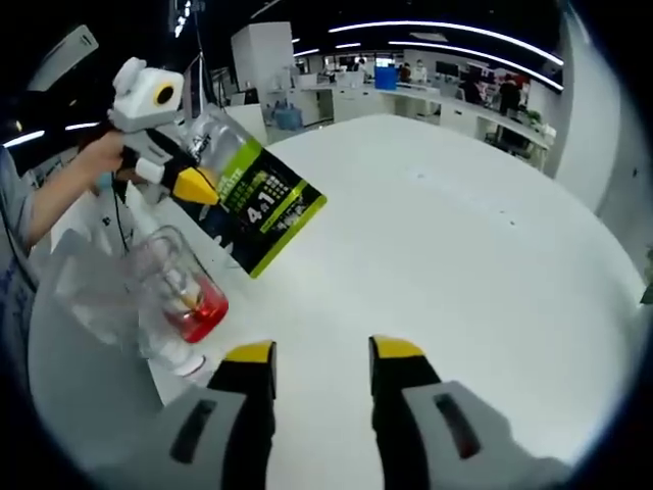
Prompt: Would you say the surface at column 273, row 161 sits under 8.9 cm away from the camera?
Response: No

